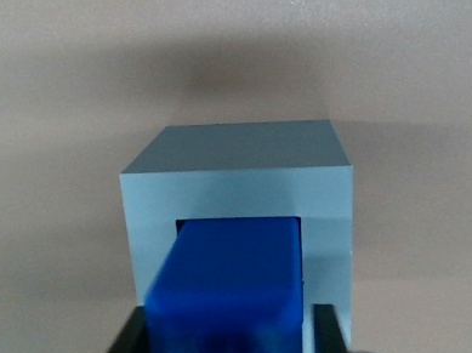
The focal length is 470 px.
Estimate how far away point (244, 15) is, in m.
0.240
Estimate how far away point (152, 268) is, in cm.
19.5
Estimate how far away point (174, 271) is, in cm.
14.4
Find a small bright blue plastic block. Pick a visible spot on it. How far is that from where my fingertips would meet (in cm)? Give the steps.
Where the fingertips would meet: pixel (238, 315), depth ≈ 15.5 cm
Small bright blue plastic block: pixel (226, 294), depth ≈ 13.1 cm
Ahead = object depth - fingertip depth = 13.1 - 15.5 = -2.4 cm
Right of the fingertips ≈ -0.2 cm
Down from the fingertips ≈ -1.4 cm
Distance = √(ahead² + right² + down²) = √((-2.4)² + (-0.2)² + (-1.4)²) = 2.8 cm
